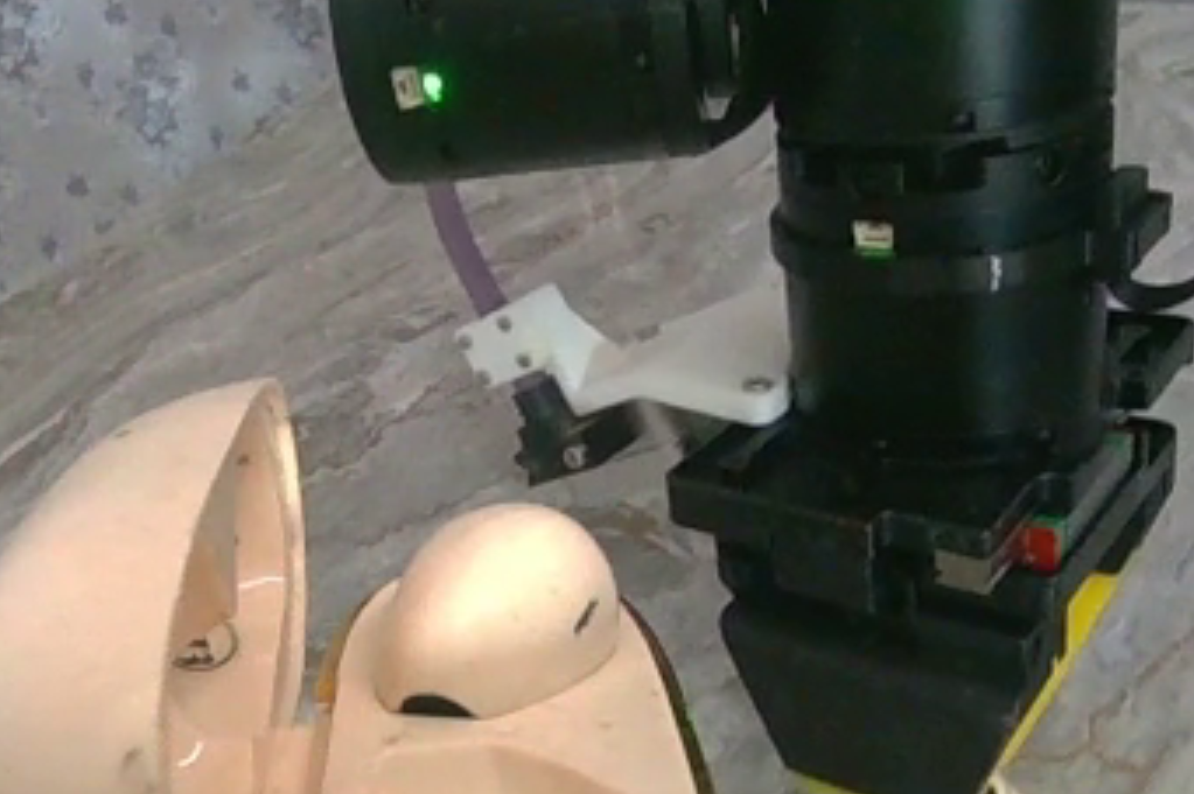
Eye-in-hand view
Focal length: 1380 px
Q1. narrower than 1 inch, the earbud?
(A) No
(B) Yes
A1. B

Q2. How far do you reckon the lid @ column 110, row 746 is from the earbud @ column 509, row 599?
(A) 0.5 inches
(B) 0.8 inches
(C) 1.2 inches
A2. C

Q3. Who's farther from the camera here, the earbud or the lid @ column 110, row 746?
(A) the lid
(B) the earbud
A3. B

